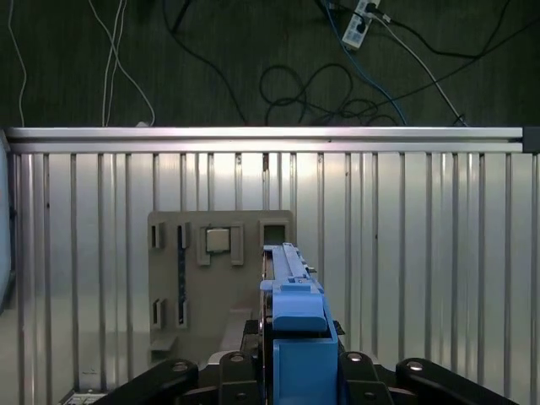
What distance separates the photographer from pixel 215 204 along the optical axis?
1.599ft

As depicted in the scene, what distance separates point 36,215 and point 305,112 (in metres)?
1.058

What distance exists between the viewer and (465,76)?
4.423ft

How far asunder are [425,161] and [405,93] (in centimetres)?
99.0

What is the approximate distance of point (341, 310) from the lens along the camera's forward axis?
1.608 feet

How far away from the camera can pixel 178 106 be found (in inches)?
52.41

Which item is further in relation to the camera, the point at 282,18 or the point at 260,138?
the point at 282,18

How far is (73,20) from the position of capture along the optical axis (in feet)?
4.345

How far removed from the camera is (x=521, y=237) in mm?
493

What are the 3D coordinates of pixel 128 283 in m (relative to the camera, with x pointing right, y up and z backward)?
(-0.204, -0.113, -0.487)

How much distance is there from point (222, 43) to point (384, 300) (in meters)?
1.199

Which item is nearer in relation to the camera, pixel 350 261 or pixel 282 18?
pixel 350 261

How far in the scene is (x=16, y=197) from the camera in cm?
48.1

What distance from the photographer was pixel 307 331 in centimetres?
11.5

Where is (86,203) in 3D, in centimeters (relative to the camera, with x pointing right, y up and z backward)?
(-26.4, 0.4, -48.5)

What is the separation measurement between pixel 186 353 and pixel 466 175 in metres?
0.484

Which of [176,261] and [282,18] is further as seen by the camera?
[282,18]

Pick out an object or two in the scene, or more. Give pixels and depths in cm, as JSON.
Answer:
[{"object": "small square chip", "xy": [218, 240], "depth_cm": 47.0}, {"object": "power strip", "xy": [357, 19], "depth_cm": 130.9}]
